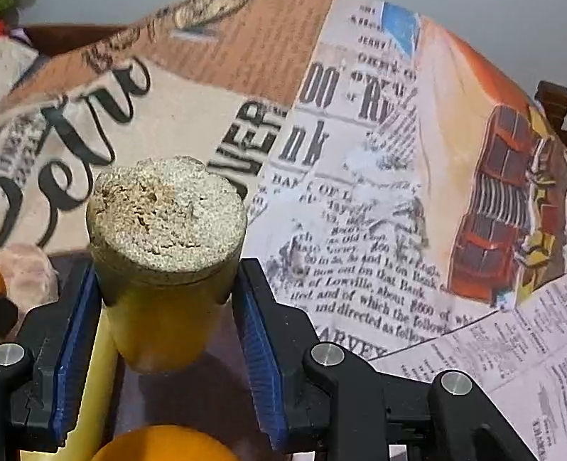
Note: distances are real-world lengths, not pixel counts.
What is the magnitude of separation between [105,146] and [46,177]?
0.188 feet

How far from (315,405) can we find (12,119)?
343 mm

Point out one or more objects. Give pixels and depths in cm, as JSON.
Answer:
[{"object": "yellow corn cob", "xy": [165, 255], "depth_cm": 8.9}]

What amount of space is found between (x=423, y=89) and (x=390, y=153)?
0.343ft

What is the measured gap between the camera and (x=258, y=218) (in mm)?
307

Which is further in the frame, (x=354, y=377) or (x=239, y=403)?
(x=239, y=403)

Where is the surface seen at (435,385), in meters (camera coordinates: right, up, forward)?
(0.031, -0.030, 0.079)

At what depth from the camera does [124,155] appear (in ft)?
1.091

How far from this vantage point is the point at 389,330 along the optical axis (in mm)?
237

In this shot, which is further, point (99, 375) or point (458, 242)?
point (458, 242)

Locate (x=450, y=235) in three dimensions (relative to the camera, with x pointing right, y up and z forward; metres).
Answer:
(0.120, -0.007, 0.298)

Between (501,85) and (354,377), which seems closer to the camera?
(354,377)

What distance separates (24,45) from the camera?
0.745 m

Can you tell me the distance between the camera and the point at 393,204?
12.15 inches

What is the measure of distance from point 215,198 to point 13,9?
1.783 metres

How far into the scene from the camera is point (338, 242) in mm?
290

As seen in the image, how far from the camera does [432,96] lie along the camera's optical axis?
414 millimetres

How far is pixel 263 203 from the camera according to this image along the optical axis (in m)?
0.316
